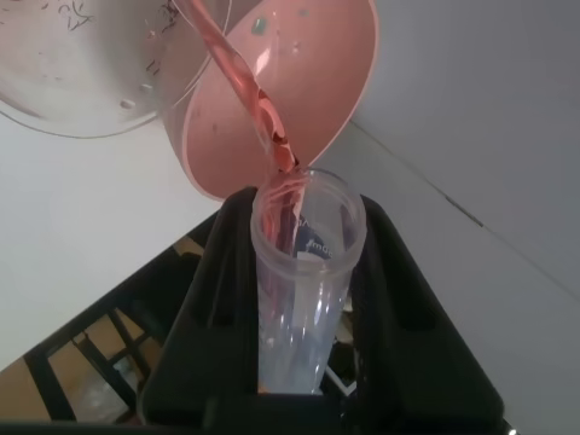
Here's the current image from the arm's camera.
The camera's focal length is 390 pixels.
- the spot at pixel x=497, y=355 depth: 46cm
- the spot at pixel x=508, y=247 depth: 38cm
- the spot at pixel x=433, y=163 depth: 40cm
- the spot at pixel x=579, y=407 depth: 41cm
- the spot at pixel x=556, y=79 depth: 25cm
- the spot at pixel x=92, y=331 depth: 86cm
